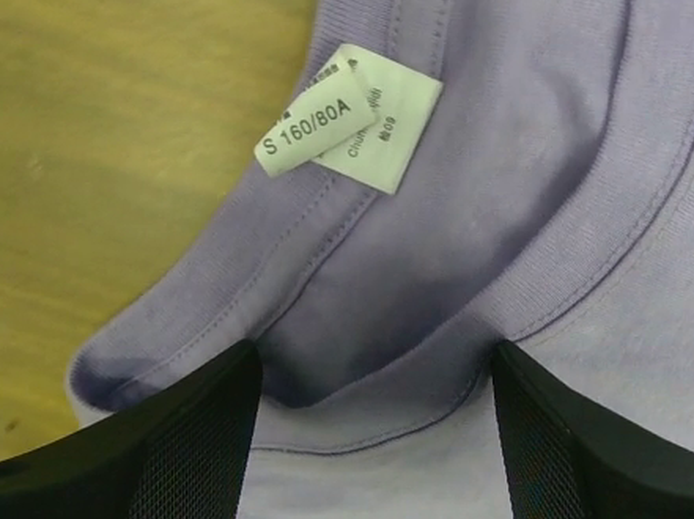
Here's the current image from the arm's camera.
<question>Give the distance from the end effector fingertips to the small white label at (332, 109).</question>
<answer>The fingertips are 5.7 centimetres from the small white label at (332, 109).</answer>
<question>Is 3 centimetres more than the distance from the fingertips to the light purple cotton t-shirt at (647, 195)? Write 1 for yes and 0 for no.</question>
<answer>0</answer>
